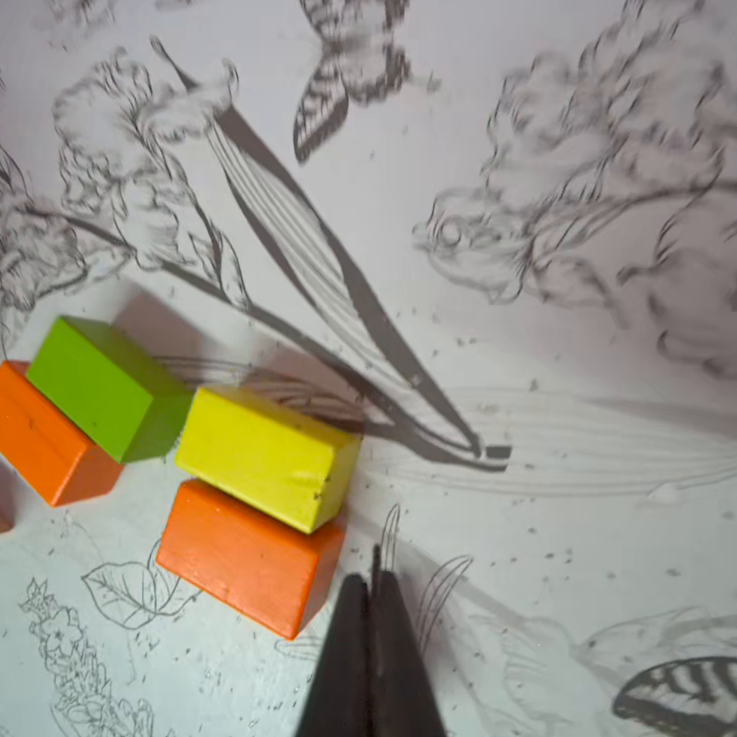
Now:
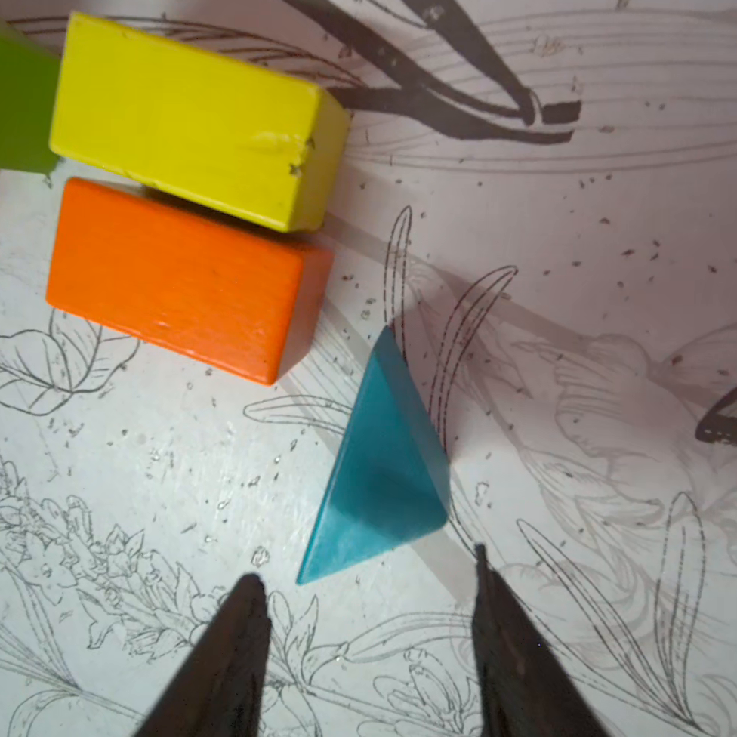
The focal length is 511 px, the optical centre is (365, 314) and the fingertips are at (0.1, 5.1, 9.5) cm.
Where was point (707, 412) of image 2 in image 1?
[619, 692]
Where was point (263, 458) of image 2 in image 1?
[286, 687]
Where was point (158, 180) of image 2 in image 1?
[234, 490]
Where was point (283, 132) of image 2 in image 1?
[312, 473]
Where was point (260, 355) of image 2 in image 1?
[287, 617]
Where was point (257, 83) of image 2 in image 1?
[298, 441]
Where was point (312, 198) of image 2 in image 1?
[329, 507]
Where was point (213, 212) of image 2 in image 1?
[265, 515]
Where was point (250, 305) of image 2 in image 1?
[283, 581]
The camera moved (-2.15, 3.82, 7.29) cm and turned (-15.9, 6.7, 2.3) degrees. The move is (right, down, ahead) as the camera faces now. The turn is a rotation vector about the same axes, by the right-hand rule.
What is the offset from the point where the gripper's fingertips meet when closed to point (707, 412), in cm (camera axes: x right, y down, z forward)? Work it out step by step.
Same point in image 1: (619, 692)
Lens distortion: small
Corrected for the turn = (619, 692) rotated by (15.9, -6.7, -2.3) degrees = (529, 488)
Disparity in x = 529 - 707 = -178 px
Pixels from centre = 529 - 365 = 164 px
Depth = (focal length * move right - pixels from centre * move ahead) / disparity = (511 * (-2.15) - 164 * 7.29) / (-178) = (-1098.65 - 1195.56) / (-178) = -2294.21 / (-178) = 12.9 cm
Right of the camera ~ 8.7 cm
Down from the camera ~ 2.3 cm
From the fingertips = (right, down, depth) - fingertips = (8.7, 2.3, 12.9) - (0.1, 5.1, 9.5) = (8.6, -2.8, 3.4) cm
Between the fingers? no
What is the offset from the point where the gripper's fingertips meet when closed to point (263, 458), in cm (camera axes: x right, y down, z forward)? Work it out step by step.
Same point in image 1: (286, 687)
Lens distortion: small, but non-square pixels can throw off triangulation
Depth ~ 15.2 cm
Right of the camera ~ -3.1 cm
Down from the camera ~ 4.0 cm
From the fingertips = (right, down, depth) - fingertips = (-3.1, 4.0, 15.2) - (0.1, 5.1, 9.5) = (-3.2, -1.1, 5.7) cm
Between the fingers? no
